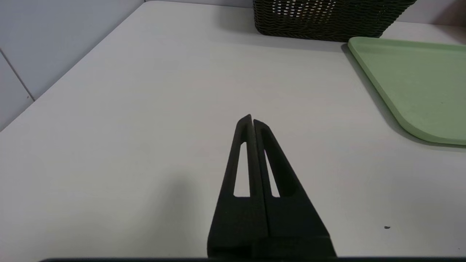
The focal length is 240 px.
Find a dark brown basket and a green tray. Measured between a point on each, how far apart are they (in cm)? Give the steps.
Dark brown basket: at (330, 20), depth ≈ 40.7 cm
Green tray: at (415, 70), depth ≈ 37.9 cm
Difference in the image plane ≈ 15.8 cm
Depth difference = 40.7 - 37.9 = 2.8 cm
Distance = √(difference in the image plane² + depth difference²) = √(15.8² + 2.8²) = 16.0 cm
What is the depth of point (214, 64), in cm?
35.4
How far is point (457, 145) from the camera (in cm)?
25.7
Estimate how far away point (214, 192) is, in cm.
19.8
